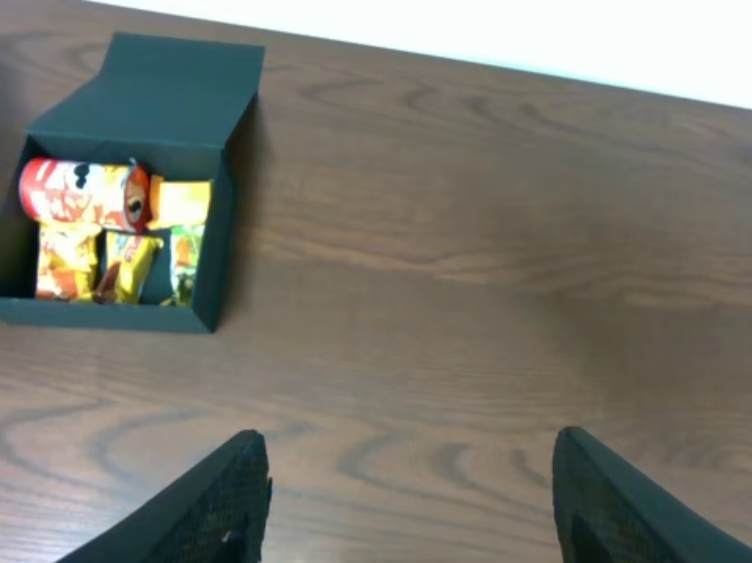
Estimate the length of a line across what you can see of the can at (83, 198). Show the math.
True size ≈ 5.9 cm
Edge pixels: (83, 221), (85, 163)
Size in the image = √((85 − 83)² + (221 − 163)²) = 58 px
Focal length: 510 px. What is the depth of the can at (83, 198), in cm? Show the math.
Depth = focal length × true size ÷ size in the image = 510 × 5.9 ÷ 58 = 51.9 cm
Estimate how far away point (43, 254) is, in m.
0.502
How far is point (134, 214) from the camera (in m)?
0.533
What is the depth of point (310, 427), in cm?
50.6
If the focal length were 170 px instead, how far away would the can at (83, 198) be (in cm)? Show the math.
Depth = focal length × true size ÷ size in the image = 170 × 5.9 ÷ 58 = 17.3 cm
